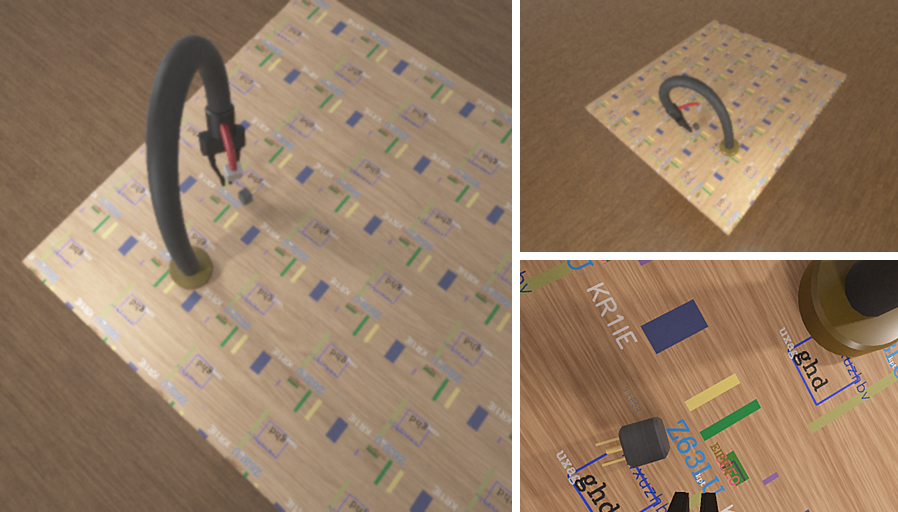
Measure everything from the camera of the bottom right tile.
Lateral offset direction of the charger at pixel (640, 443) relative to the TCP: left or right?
Confirmed: left.

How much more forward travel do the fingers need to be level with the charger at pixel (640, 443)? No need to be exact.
0.01 m in the pointing direction.

